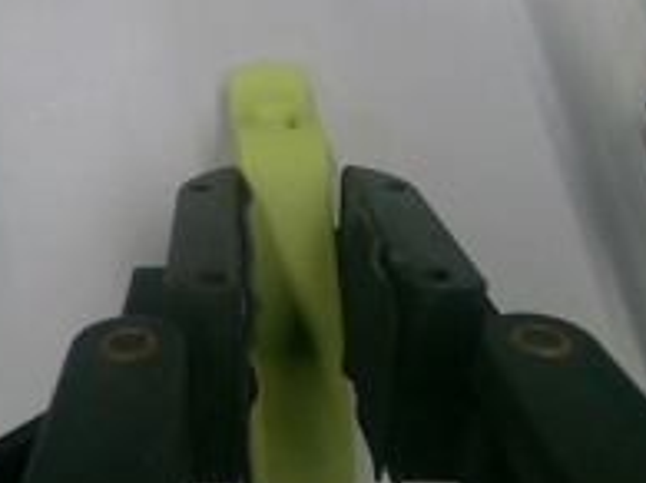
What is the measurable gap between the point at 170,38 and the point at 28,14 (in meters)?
0.025

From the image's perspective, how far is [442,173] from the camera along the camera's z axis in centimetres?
12.0

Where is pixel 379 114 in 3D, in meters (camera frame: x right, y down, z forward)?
(0.009, -0.021, 0.120)

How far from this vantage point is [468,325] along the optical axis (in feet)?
0.247

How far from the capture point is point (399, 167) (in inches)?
4.68

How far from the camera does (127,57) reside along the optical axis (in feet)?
0.381

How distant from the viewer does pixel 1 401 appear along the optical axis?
105 millimetres

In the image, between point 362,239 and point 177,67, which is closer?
point 362,239

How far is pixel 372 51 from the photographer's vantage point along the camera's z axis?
0.400ft

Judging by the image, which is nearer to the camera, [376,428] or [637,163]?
[376,428]

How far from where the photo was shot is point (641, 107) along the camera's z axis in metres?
0.126

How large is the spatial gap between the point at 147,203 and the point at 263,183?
0.093 ft

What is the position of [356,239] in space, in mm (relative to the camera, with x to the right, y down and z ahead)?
(4, 0, 88)

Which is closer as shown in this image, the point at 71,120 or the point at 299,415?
the point at 299,415

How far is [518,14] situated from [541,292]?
48 millimetres

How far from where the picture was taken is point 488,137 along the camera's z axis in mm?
122

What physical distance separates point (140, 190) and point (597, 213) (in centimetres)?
7.4

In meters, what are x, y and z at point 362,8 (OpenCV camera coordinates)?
(0.007, -0.040, 0.123)

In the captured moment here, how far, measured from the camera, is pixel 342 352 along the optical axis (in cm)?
9.2

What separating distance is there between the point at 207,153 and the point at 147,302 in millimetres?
42

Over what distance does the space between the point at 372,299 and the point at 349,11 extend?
61mm
